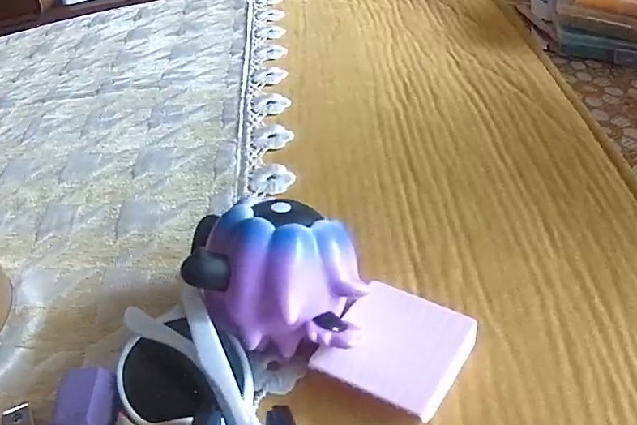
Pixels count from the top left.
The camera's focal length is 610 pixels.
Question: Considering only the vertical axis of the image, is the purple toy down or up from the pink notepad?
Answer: Up.

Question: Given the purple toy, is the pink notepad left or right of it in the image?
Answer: Right.

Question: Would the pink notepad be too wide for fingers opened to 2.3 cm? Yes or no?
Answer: Yes.

